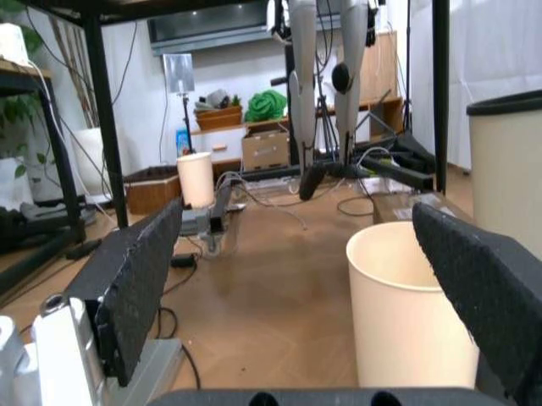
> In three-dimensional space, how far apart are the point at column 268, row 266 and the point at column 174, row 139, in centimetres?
approx. 182 cm
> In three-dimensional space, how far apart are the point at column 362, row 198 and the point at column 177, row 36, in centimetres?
approx. 181 cm
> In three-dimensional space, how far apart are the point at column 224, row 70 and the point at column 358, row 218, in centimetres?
approx. 169 cm
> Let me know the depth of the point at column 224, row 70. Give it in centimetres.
approx. 247 cm
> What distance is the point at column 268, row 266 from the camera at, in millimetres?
approx. 1100 mm
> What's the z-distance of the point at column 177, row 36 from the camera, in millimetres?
approx. 2297 mm
